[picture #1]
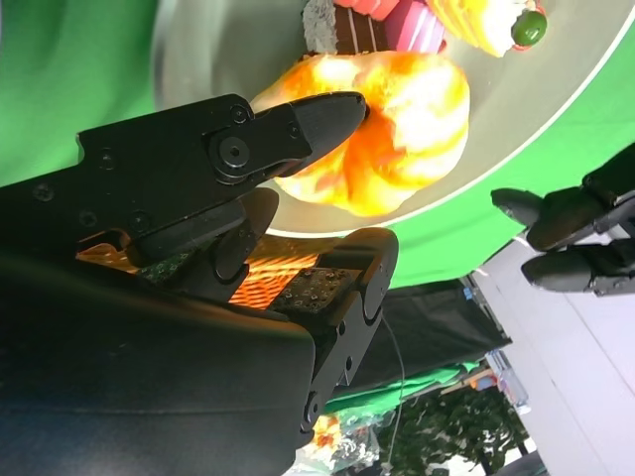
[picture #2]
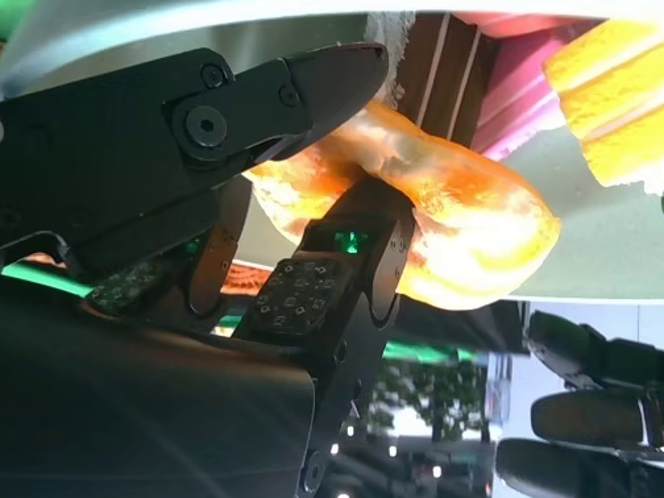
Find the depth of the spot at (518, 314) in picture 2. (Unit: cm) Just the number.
118.2
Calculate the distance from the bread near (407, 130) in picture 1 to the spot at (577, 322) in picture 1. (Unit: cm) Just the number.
259.7
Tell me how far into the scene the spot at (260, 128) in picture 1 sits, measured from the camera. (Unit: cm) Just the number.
8.6
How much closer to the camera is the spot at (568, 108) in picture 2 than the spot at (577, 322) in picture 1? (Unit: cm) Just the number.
211.5
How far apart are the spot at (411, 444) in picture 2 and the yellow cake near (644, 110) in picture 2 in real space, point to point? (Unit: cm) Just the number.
551.1
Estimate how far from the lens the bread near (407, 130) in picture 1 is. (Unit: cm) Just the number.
15.8
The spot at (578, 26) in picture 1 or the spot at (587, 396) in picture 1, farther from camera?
spot at (587, 396) in picture 1
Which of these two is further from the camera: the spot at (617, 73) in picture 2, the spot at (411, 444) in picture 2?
spot at (411, 444) in picture 2
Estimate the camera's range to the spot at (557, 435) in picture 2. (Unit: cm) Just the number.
20.1
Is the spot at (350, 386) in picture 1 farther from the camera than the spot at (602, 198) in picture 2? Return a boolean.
True
